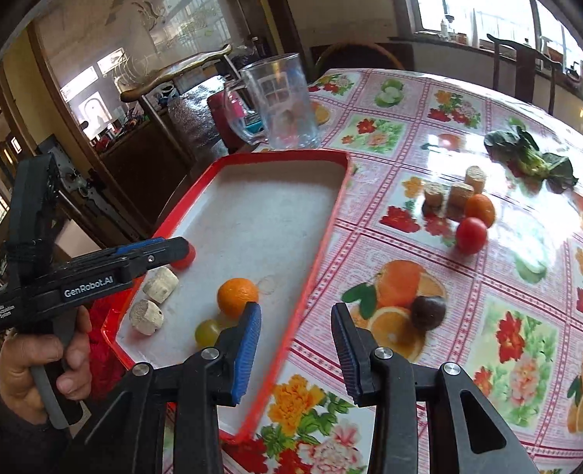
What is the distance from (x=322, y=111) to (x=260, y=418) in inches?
17.14

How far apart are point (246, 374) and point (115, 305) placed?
22.9 centimetres

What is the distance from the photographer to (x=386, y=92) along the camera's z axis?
1.161 ft

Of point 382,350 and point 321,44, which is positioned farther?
point 321,44

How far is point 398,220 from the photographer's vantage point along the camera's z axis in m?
0.218

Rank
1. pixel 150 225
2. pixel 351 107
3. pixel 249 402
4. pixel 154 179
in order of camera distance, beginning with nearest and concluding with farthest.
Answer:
pixel 249 402
pixel 351 107
pixel 154 179
pixel 150 225

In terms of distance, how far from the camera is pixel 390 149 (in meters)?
0.296

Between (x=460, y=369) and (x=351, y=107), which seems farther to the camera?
(x=351, y=107)

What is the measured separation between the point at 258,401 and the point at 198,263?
167 millimetres

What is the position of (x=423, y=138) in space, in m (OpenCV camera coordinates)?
(0.193, -0.147, 0.289)

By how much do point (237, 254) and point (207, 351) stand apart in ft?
0.551

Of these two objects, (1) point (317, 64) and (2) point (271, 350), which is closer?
(2) point (271, 350)

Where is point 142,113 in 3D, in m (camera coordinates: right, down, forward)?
(-0.775, -0.654, 0.936)

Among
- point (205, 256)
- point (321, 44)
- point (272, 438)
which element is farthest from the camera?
point (321, 44)

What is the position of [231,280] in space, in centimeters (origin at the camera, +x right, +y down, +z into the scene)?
(-4.9, 3.6, 18.9)

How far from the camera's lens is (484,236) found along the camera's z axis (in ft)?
0.503

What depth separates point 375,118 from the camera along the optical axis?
0.343 m

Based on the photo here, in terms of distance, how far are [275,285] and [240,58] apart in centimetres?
144.3

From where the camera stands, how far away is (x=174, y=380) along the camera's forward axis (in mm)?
64

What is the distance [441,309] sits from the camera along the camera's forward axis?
0.134 metres

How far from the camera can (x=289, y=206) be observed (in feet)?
0.873

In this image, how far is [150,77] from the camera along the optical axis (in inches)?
20.06

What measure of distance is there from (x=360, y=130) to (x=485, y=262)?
27.3 centimetres
